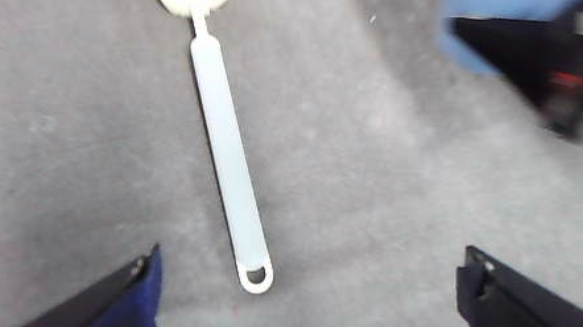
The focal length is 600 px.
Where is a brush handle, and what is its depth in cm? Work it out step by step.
Location: (215, 96)
Endpoints: (202, 33), (259, 291)
Span in pixels = √((259 − 202)² + (291 − 33)²) = 264 px
Real span ≈ 17.2 cm
Distance from the camera = focal length × real span / span in pixels = 600 × 17.2 / 264 = 39.1 cm
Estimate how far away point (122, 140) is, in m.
0.37
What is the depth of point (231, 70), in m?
0.42
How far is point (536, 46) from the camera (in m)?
0.32
